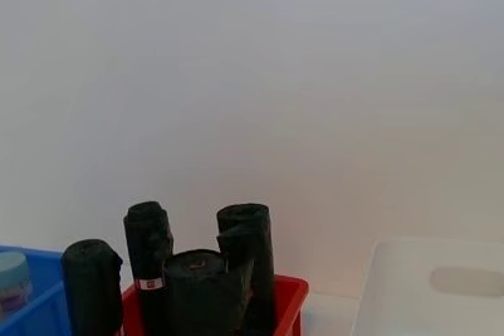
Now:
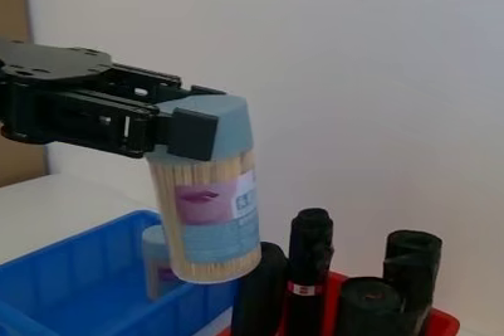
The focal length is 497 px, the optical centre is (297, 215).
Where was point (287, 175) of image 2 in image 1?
[128, 181]
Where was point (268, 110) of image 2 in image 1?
[95, 119]
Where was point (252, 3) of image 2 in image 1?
[54, 13]
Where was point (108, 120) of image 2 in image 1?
moved
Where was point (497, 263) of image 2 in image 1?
[336, 224]
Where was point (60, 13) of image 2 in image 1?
out of view
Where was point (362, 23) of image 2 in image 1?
[167, 19]
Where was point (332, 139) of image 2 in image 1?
[163, 136]
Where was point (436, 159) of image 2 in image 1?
[262, 138]
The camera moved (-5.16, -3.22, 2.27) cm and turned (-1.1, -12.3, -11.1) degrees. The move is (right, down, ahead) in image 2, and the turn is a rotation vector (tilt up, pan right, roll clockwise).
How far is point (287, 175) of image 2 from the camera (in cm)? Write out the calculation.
Match in image 1: (128, 181)
Lens distortion: small
With the camera's turn undone = (128, 181) rotated by (1.1, 12.3, 11.1) degrees = (250, 153)
Disparity in x = 250 - 287 = -37 px
Pixels from centre = 250 - 297 = -47 px
Depth = (focal length * move right - pixels from centre * move ahead) / disparity = (497 * (-5.16) - (-47) * 2.27) / (-37) = (-2564.52 - (-106.69)) / (-37) = -2457.83 / (-37) = 66.4 cm
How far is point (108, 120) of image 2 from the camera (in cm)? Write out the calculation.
Match in image 1: it moved, so can't triangulate
Estimated depth: about 18.4 cm
